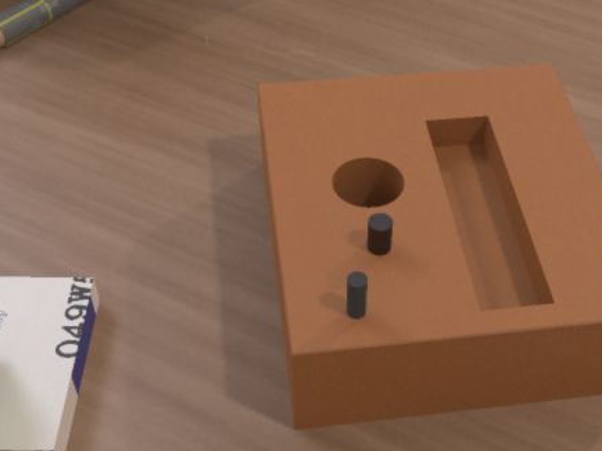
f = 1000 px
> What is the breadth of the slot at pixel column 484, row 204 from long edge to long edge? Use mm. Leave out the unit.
20
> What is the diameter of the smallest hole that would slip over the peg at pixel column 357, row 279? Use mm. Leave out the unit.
5
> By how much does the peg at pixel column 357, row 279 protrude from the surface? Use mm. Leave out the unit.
13
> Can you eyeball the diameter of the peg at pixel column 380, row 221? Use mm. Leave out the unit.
7
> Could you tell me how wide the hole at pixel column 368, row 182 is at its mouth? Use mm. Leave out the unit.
22
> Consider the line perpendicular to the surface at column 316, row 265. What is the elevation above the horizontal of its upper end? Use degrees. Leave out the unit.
90
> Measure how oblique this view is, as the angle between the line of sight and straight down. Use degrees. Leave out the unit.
44
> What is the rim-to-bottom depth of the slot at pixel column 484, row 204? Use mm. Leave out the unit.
12
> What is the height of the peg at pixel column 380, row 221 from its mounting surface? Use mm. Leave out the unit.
10
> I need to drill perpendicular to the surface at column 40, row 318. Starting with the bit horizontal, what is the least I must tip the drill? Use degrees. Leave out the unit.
90
